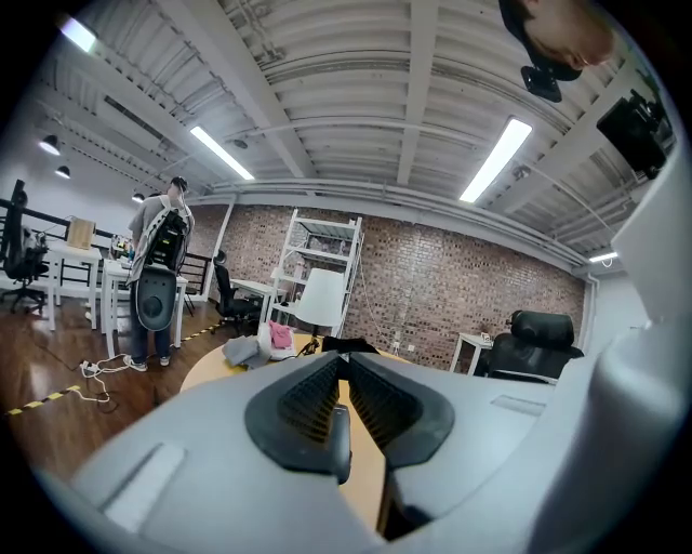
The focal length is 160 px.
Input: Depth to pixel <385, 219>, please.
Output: 2.66 metres
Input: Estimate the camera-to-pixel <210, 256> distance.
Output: 3.20 metres
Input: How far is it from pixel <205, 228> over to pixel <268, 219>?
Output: 2.03 metres
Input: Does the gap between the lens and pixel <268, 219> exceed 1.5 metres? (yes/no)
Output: Yes
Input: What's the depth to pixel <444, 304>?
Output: 2.28 metres
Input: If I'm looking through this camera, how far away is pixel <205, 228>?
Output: 3.37 metres
